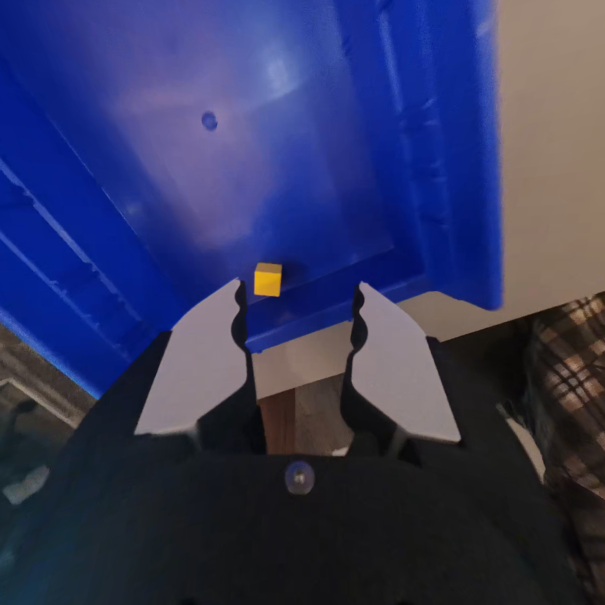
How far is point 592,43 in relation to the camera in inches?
6.00

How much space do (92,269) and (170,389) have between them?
0.442 feet

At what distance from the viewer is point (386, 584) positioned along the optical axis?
38 mm

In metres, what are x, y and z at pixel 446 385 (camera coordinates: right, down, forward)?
(0.042, 0.024, 0.073)

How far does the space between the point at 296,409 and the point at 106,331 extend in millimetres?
1398

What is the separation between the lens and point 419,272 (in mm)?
170

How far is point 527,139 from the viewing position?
0.176 meters

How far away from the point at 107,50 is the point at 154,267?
13.1cm

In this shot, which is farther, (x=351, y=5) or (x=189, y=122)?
(x=189, y=122)

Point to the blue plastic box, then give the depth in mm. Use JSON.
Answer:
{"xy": [229, 147], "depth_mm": 171}

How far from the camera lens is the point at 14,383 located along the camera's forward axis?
1.275 m

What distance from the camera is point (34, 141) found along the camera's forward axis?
150 mm

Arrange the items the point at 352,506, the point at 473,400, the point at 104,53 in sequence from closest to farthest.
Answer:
the point at 352,506 → the point at 473,400 → the point at 104,53

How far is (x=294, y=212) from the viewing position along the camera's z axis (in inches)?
7.56

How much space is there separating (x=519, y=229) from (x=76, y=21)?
323mm

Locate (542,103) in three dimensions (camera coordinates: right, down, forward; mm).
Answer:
(157, -130, 166)

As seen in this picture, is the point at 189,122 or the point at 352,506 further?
the point at 189,122

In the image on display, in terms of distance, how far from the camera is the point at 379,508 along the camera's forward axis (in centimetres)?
4.6

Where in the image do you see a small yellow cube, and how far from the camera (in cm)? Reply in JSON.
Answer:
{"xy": [267, 279], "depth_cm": 19.4}
